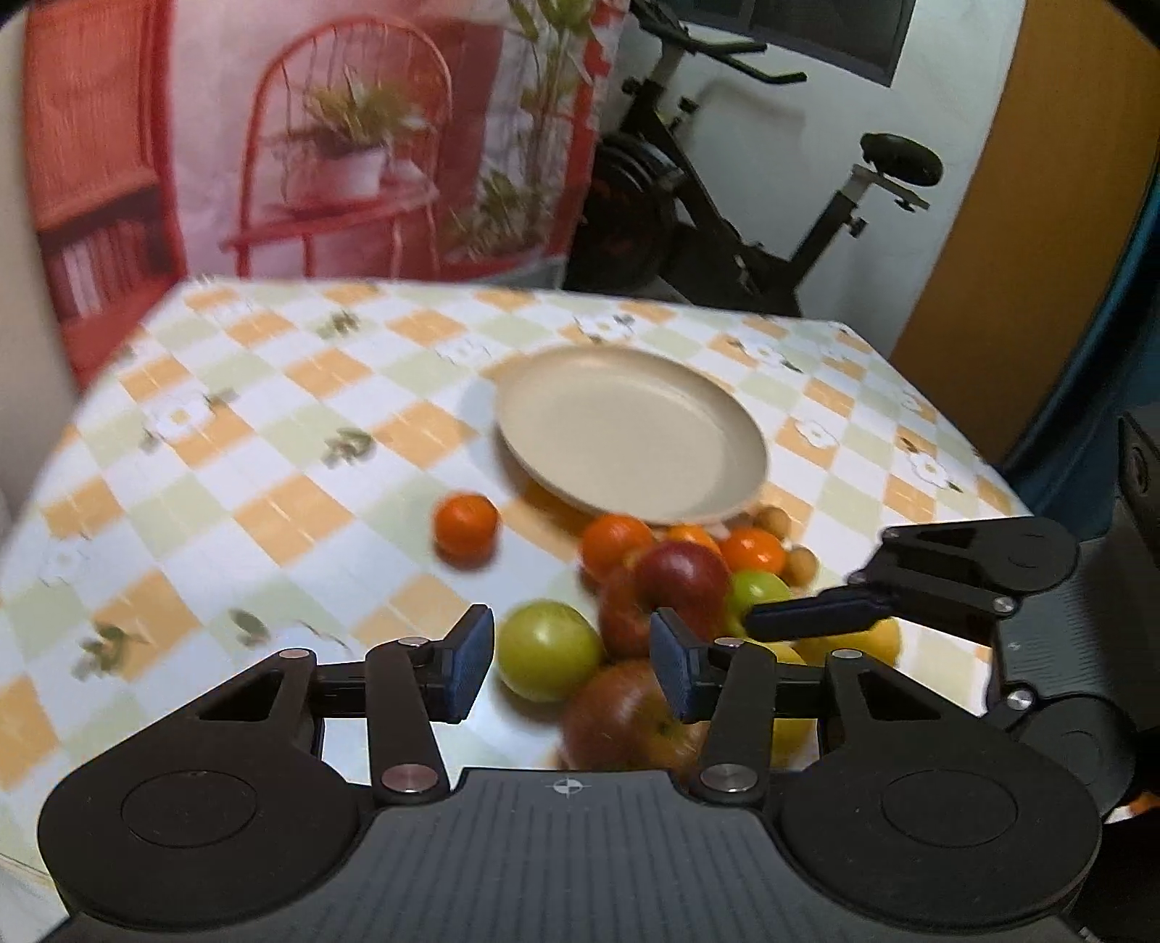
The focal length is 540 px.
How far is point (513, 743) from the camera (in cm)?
22.5
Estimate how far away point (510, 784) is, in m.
0.060
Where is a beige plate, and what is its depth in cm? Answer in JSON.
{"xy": [622, 430], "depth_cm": 39.4}
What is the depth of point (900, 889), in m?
0.036
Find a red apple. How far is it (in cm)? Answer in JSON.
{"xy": [618, 722], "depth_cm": 18.4}
